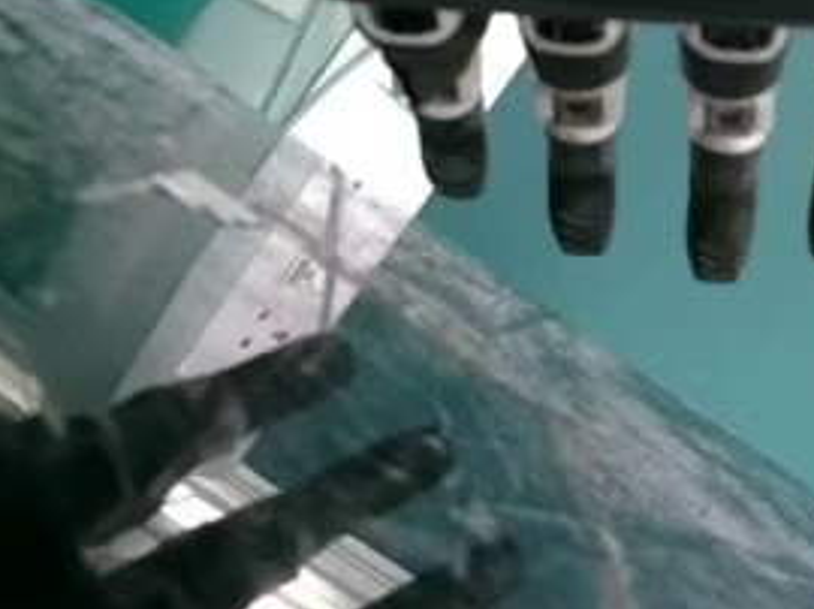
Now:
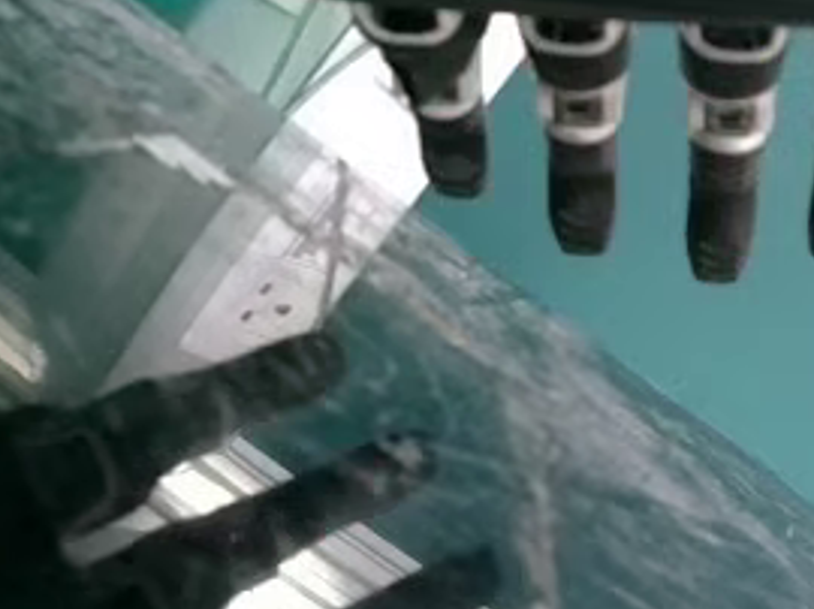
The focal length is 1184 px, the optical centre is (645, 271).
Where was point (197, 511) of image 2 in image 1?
out of view
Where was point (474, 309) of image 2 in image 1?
[509, 336]
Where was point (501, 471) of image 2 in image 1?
[575, 527]
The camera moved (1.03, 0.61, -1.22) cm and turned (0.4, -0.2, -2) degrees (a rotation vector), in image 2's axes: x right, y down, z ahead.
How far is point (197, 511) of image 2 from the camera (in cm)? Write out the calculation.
Same point in image 1: out of view, so can't triangulate
Depth ≈ 9.4 cm
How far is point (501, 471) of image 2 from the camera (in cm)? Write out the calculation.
Same point in image 1: (575, 527)
Lens distortion: small
With the camera's turn undone = (575, 527) rotated by (-0.4, 0.2, 2) degrees = (570, 533)
Parallax in x = 570 - 501 = 69 px
Pixels from centre = 570 - 645 = -75 px
Depth = (focal length * move right - pixels from centre * move ahead) / parallax = (1184 * 1.03 - (-75) * (-1.22)) / 69 = (1219.52 - 91.5) / 69 = 1128.02 / 69 = 16.3 cm
